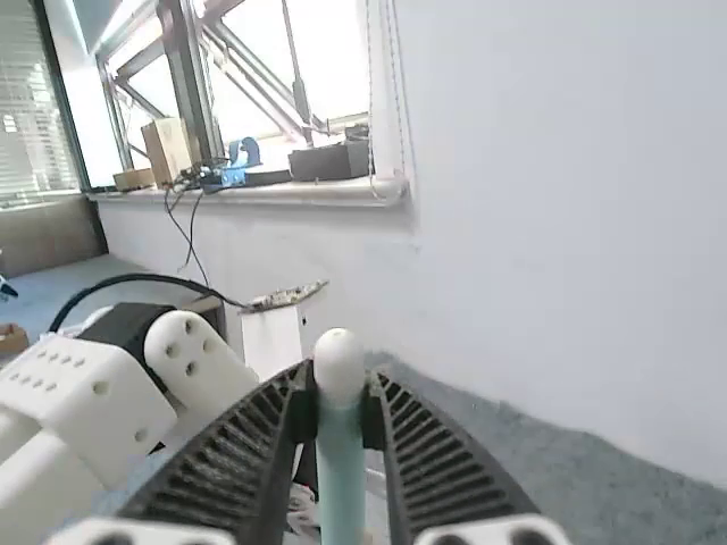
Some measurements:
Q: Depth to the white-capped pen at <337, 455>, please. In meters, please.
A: 0.13 m
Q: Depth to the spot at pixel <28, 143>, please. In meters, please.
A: 2.29 m
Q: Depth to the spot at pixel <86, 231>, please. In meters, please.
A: 2.42 m
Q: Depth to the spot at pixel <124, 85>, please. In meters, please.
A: 1.96 m
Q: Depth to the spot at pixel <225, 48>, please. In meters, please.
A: 1.24 m
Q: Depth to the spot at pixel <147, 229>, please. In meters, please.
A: 1.73 m
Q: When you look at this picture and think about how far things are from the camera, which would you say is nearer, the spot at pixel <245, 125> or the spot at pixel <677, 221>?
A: The spot at pixel <677, 221>
